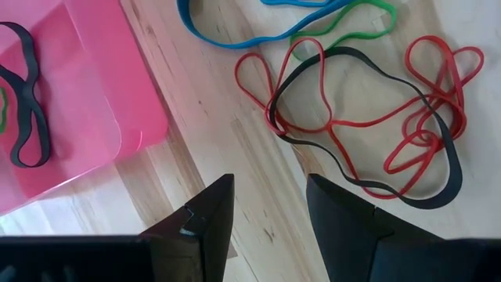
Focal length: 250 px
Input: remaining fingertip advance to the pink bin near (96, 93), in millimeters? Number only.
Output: 158
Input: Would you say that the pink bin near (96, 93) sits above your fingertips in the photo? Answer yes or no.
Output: Yes.
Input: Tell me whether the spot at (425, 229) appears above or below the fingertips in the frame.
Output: Below.
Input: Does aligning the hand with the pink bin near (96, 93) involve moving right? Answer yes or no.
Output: No.
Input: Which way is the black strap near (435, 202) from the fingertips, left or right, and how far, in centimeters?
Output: right: 11.7
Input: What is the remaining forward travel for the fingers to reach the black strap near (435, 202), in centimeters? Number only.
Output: 5.4
